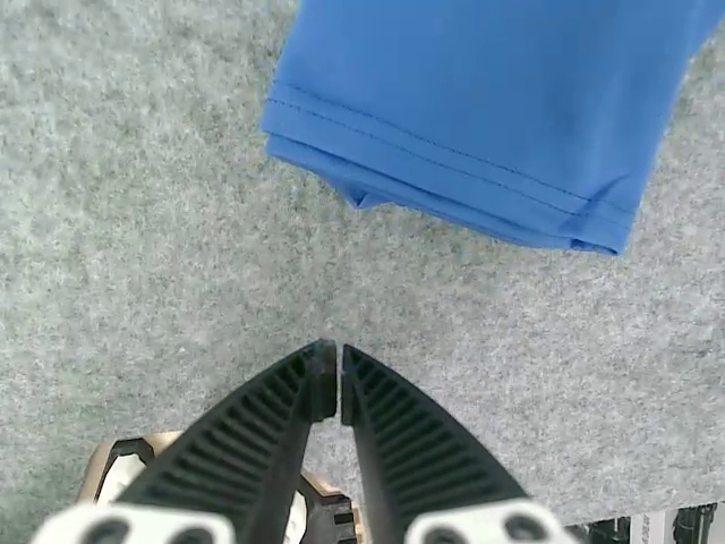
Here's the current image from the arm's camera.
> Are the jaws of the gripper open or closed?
Nearly or fully closed.
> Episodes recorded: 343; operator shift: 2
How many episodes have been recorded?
A total of 343 episodes have been recorded.
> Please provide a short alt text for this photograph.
A robotic gripper is positioned above a grey, felt-like surface near a piece of blue fabric with a stitched hem.
> From where this photo was taken, how far away is the surface at 656,302, in cm?
25.7 cm from the camera.
> Which one's nearer, the blue shirt at 487,102 or the surface at 28,508?
Looks like the blue shirt at 487,102.
> How much farther into the scene does the surface at 370,316 lie than the surface at 443,54, in cm?
7.1 cm more distance.
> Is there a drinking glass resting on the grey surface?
No, there is not.
